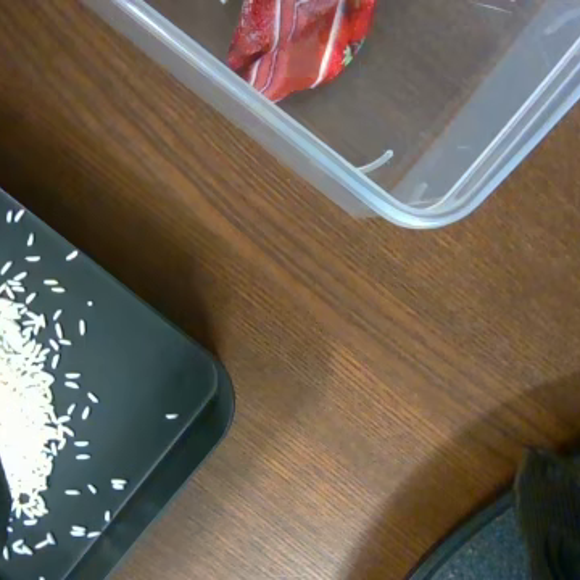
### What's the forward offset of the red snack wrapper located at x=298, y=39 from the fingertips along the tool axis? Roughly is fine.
Roughly 17 cm.

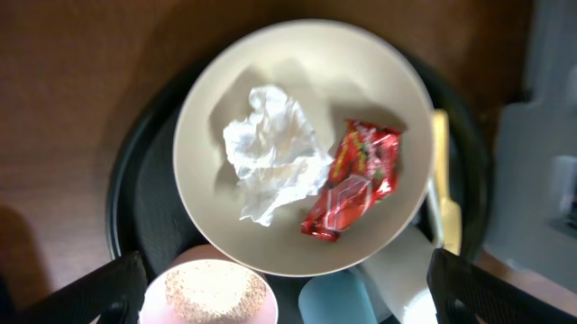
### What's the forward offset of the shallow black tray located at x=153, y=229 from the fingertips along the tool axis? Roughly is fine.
Roughly 15 cm.

